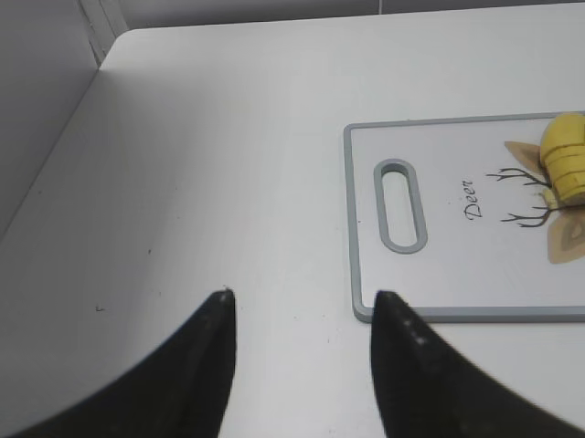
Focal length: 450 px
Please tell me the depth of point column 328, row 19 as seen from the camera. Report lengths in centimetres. 64.6 cm.
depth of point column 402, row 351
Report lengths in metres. 0.090 m.
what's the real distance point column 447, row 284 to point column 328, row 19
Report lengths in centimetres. 44.3 cm.
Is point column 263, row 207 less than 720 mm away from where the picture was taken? Yes.
